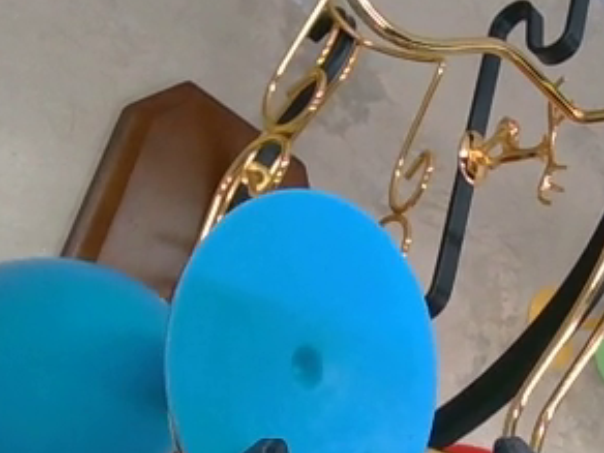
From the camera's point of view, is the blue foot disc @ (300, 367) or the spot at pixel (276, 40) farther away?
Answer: the spot at pixel (276, 40)
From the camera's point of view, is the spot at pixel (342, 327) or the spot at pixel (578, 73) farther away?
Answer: the spot at pixel (578, 73)
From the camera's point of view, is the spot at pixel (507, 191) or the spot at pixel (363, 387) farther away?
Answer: the spot at pixel (507, 191)
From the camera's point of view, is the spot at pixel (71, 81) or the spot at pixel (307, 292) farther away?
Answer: the spot at pixel (71, 81)
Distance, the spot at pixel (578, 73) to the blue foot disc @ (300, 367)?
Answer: about 71 centimetres
